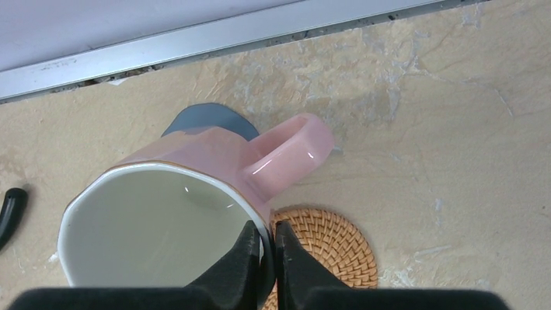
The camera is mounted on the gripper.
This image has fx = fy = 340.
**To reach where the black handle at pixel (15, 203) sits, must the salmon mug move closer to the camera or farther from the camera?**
farther

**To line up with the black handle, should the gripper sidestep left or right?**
left

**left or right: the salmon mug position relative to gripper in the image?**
left

